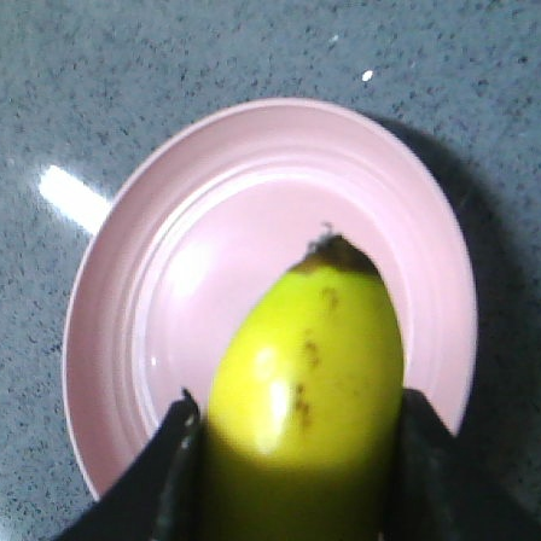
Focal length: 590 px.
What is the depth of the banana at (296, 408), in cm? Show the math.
True span ~ 2.9 cm
Endpoints: (209, 401), (396, 418)
Apparent span = sqrt((396 - 209)**2 + (418 - 401)**2) = 188 px
Depth = focal length * true span / apparent span = 590 * 2.9 / 188 = 9.1 cm
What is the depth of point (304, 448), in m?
0.09
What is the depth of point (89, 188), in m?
0.35
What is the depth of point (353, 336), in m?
0.09
